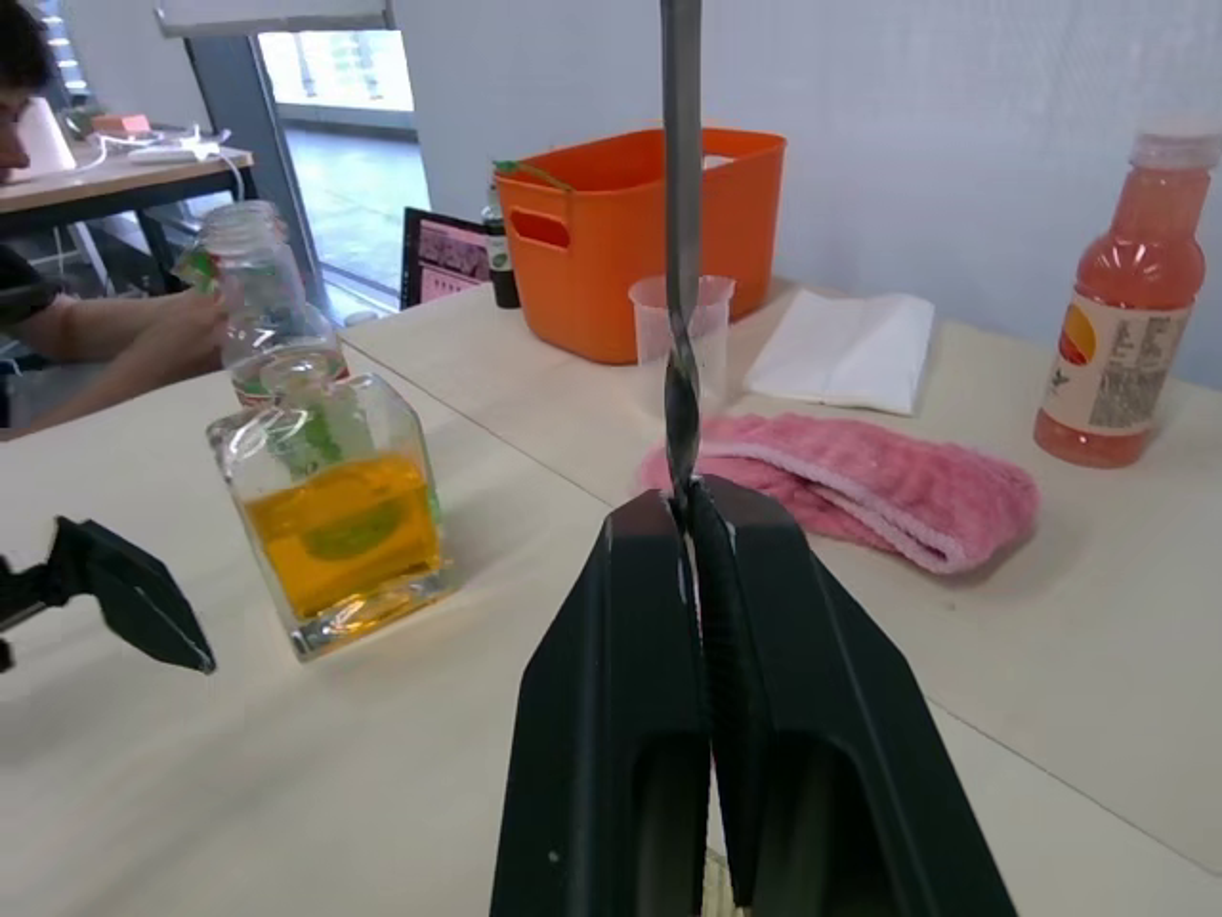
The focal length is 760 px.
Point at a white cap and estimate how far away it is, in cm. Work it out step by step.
Location: (1177, 142)
Opposite edges: (1176, 119), (1176, 169)
Apparent size = 169 − 119 = 50 px
True size ≈ 2.7 cm
Distance = focal length × true size ÷ apparent size = 760 × 2.7 ÷ 50 = 41.0 cm
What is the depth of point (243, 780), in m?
0.315
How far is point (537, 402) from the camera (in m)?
0.591
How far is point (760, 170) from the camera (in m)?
0.641
